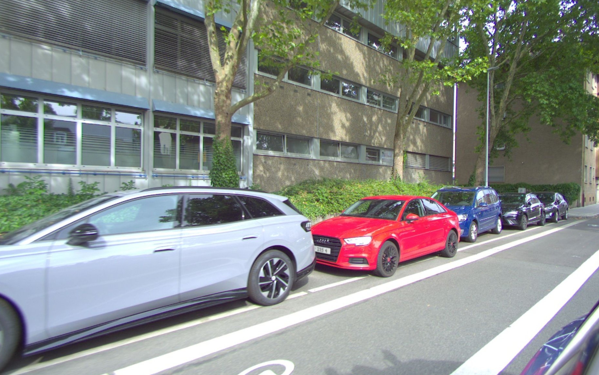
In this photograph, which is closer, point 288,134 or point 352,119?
point 288,134

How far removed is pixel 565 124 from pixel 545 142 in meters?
1.94

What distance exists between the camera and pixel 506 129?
2725 cm

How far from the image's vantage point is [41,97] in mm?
9810

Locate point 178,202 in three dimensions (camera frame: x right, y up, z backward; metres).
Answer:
(-1.41, -0.16, -3.74)

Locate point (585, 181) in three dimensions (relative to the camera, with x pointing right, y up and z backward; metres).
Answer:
(23.46, 0.45, -26.70)

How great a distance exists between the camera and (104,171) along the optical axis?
10815mm

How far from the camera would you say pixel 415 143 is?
995 inches

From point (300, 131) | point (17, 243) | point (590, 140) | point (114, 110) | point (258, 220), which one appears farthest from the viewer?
point (590, 140)

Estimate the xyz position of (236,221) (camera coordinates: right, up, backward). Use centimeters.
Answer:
(-79, -40, -401)

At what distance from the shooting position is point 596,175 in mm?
30464

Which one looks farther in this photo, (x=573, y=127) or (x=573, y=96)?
(x=573, y=127)

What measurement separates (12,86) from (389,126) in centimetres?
2008

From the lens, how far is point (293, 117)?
17035 mm

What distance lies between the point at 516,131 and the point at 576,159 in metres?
5.18

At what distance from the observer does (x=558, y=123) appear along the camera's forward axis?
2298 cm

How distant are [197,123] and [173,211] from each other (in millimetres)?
11076

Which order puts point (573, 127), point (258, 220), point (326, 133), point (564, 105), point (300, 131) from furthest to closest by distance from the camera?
point (573, 127), point (564, 105), point (326, 133), point (300, 131), point (258, 220)

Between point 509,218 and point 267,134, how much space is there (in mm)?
11233

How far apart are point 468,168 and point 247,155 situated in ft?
90.2

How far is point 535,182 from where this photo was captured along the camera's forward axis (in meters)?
25.0

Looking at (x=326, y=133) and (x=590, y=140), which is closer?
(x=326, y=133)

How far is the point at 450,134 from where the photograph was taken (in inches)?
1152
